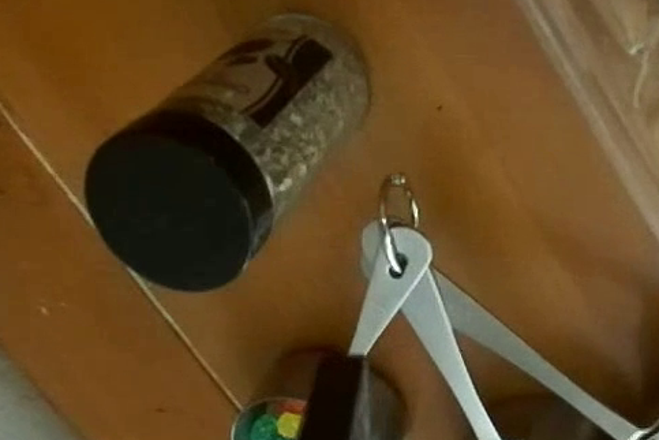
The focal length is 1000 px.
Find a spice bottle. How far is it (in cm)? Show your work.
Pixel: (199, 176)
Opposite edges: (186, 84), (284, 215)
Size in pixels = √((284 - 186)² + (215 - 84)²) = 164 px
Physical size ≈ 4.1 cm
Depth = focal length · physical size / size in pixels = 1000 · 4.1 / 164 = 25.0 cm
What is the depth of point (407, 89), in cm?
30.6
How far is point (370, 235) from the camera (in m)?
0.30
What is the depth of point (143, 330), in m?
0.38
